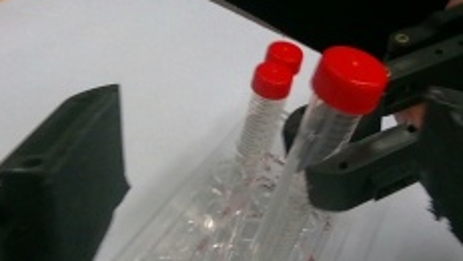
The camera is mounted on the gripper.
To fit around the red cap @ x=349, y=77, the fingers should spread 20mm.
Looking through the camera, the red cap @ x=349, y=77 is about 124mm away.
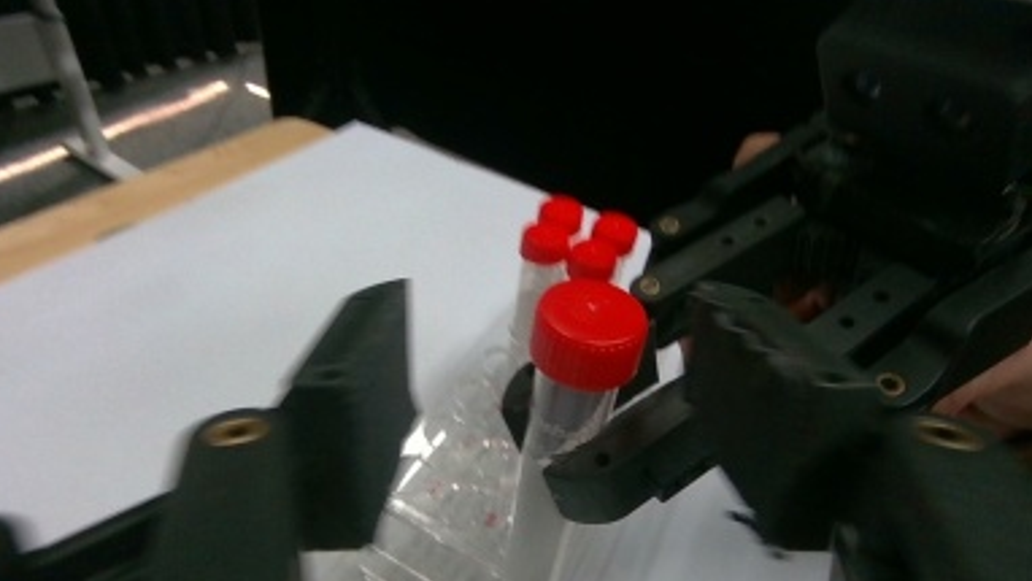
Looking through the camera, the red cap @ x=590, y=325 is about 132mm away.
